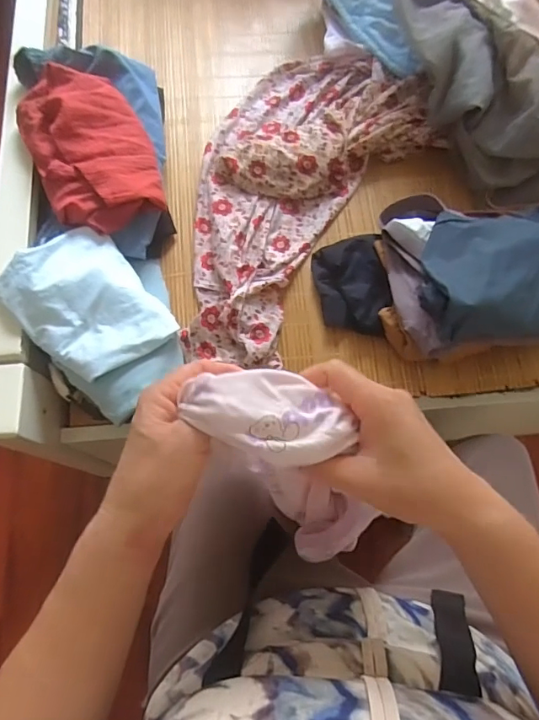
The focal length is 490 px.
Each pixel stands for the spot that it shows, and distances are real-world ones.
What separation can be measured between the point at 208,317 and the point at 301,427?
414mm

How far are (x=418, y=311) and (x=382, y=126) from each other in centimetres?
33.6

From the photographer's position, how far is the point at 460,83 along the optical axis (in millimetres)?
732

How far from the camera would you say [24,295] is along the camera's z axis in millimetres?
638

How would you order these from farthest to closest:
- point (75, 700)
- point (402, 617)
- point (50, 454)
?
point (50, 454) > point (402, 617) > point (75, 700)

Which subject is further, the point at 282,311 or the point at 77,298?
the point at 282,311

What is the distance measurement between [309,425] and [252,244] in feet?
1.62

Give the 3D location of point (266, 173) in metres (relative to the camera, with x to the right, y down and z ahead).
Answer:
(-0.005, -0.293, 0.763)

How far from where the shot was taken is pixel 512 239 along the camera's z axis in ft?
2.10

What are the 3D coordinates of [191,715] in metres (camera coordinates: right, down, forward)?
(-0.045, 0.204, 0.279)

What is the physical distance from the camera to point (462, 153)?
76.7 cm

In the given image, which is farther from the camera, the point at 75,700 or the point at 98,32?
the point at 98,32

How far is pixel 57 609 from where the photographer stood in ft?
1.01

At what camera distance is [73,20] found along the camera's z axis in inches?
36.83

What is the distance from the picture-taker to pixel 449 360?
0.69 meters

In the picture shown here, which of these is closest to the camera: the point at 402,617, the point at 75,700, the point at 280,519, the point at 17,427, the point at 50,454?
the point at 75,700

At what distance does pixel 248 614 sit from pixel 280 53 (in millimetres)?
925

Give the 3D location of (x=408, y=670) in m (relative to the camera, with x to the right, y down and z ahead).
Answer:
(0.096, 0.214, 0.335)

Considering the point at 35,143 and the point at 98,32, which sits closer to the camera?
the point at 35,143

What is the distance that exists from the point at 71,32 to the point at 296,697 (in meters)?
1.11

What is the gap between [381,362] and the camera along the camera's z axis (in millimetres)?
711

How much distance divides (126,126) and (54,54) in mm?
188

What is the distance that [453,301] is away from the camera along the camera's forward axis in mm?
585
